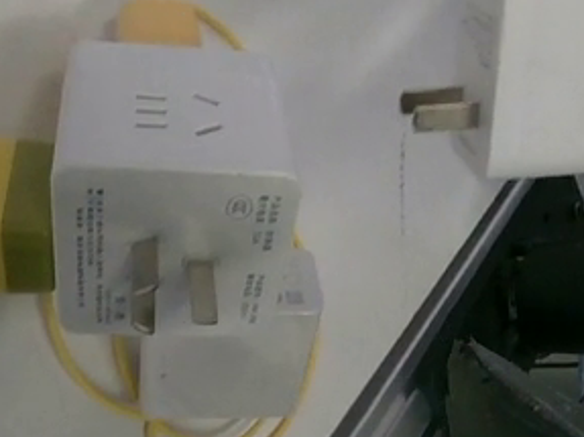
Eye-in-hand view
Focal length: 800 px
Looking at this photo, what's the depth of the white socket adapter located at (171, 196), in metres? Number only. 0.192
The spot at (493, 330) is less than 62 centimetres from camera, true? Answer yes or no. yes
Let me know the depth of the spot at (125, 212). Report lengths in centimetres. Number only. 19.3
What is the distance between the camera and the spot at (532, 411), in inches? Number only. 4.2
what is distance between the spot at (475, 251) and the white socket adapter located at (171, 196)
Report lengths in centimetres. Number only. 28.7
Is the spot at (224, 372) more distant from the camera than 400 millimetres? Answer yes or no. no
